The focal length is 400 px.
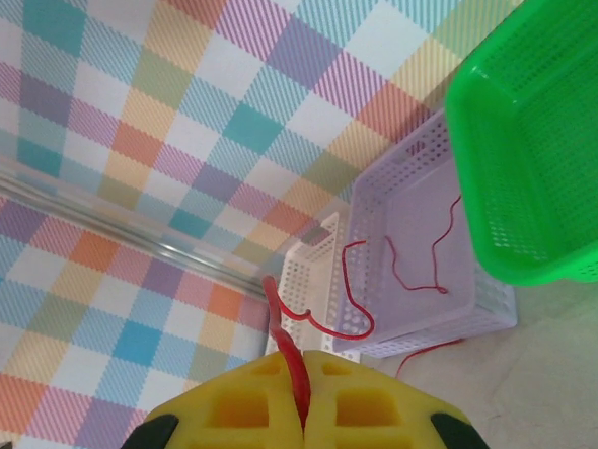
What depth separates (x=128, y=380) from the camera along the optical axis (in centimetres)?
85.5

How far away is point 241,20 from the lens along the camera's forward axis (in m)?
0.57

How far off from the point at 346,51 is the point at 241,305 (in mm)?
735

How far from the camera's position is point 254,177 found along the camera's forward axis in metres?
0.82

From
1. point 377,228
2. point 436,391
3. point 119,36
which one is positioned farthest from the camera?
point 377,228

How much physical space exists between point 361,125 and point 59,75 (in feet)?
1.75

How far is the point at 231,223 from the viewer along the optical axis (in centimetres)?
94.4

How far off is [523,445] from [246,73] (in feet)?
1.97

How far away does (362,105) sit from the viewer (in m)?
0.66

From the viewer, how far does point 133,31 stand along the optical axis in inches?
23.80

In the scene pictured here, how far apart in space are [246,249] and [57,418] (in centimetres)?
52.2

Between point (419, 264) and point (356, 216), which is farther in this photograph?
point (356, 216)

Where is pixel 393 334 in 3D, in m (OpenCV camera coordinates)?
(0.115, 0.134, 0.486)

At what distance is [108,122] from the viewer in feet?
2.46

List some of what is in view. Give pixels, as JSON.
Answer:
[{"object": "red wire", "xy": [278, 315]}]

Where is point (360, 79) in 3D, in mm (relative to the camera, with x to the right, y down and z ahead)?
(96, -227, 620)

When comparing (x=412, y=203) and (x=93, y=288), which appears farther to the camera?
(x=93, y=288)

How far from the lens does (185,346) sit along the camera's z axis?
958 mm
